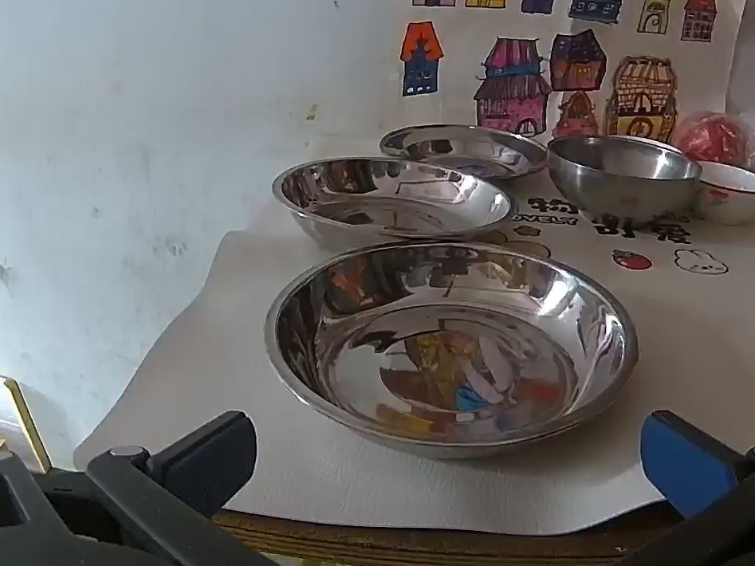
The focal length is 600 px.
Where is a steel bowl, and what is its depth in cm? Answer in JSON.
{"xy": [430, 347], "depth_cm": 28.4}
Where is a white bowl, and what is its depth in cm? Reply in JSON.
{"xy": [736, 196], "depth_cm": 44.1}
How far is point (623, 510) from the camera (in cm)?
19.1
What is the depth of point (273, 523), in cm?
19.1
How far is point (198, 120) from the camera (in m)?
0.632
